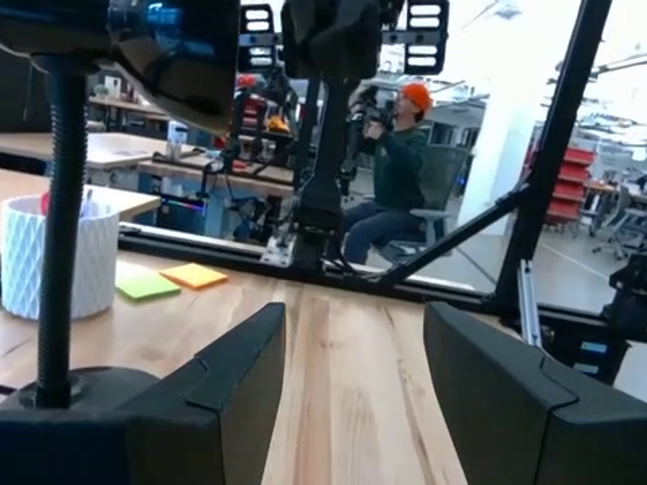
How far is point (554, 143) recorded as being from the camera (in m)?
0.70

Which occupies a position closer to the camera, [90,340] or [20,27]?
[20,27]

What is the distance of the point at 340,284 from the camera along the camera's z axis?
771 millimetres

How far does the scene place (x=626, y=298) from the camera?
2.577 feet

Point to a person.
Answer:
[392,148]

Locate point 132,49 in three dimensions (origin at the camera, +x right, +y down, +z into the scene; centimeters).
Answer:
(-11.4, -11.6, 25.9)

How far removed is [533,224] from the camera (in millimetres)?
738

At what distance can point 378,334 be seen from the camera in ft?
2.01

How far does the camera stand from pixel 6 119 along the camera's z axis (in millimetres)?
2249

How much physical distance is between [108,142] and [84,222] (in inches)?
99.95

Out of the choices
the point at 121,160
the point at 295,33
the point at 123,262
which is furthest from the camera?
the point at 121,160

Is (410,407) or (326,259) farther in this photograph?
(326,259)

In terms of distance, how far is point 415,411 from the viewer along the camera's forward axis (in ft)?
1.47

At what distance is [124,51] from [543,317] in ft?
2.50

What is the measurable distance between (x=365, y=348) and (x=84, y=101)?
0.42 m

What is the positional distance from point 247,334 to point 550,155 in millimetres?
751

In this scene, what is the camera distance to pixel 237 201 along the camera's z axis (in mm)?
2364

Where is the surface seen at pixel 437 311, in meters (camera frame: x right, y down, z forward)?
(0.026, 0.016, 0.099)
